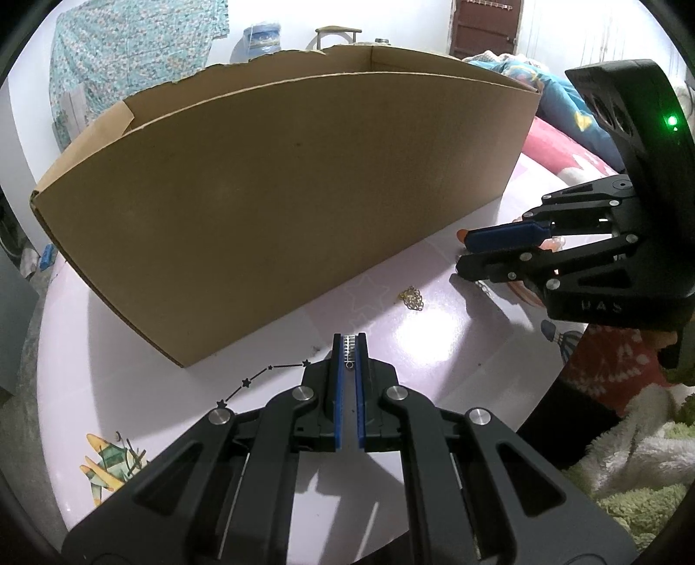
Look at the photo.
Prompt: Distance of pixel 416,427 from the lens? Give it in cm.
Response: From the lens, pixel 416,427 is about 6.3 cm away.

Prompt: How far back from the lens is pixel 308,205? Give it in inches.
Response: Pixel 308,205 is at a depth of 3.7 in.

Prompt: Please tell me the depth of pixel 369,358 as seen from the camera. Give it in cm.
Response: Pixel 369,358 is at a depth of 9.9 cm.

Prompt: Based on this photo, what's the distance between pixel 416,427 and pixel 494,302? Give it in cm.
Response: Between pixel 416,427 and pixel 494,302, the distance is 11.7 cm.

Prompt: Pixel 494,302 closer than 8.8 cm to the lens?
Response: Nope.

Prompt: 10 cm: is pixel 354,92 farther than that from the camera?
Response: Nope.

